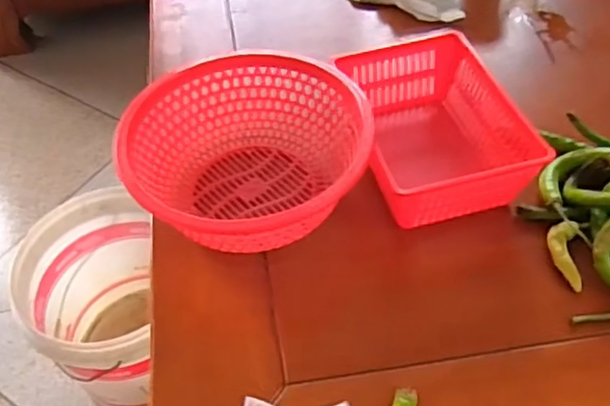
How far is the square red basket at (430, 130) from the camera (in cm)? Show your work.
Endpoints: (419, 38), (480, 212)
Physical size ≈ 14.4 cm
Apparent size = sqrt((480 - 419)^2 + (212 - 38)^2) = 184 px
Focal length ≈ 640 px
Depth = focal length * physical size / apparent size = 640 * 14.4 / 184 = 50.1 cm
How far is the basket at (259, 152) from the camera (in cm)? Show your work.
Endpoints: (113, 147), (372, 146)
Physical size ≈ 19.4 cm
Apparent size = sqrt((372 - 113)^2 + (147 - 146)^2) = 259 px
Depth = focal length * physical size / apparent size = 640 * 19.4 / 259 = 47.9 cm
